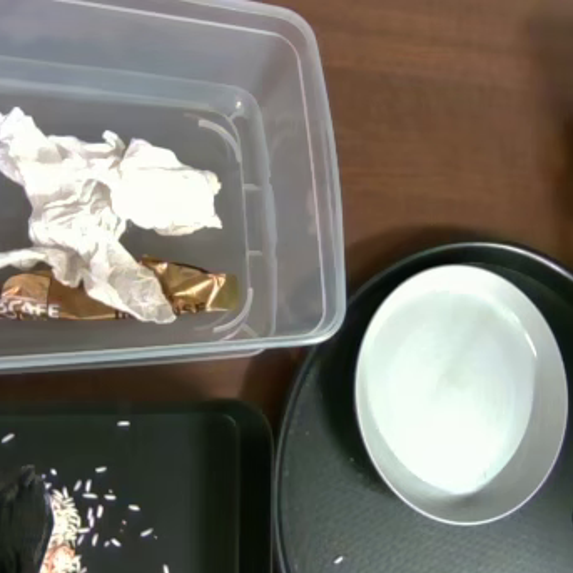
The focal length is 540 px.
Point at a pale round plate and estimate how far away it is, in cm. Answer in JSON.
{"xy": [461, 386], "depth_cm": 41.6}
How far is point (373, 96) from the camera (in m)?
0.441
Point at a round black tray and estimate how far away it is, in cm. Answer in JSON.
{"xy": [361, 550], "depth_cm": 36.7}
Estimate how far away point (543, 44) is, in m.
0.525
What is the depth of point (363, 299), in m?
0.396
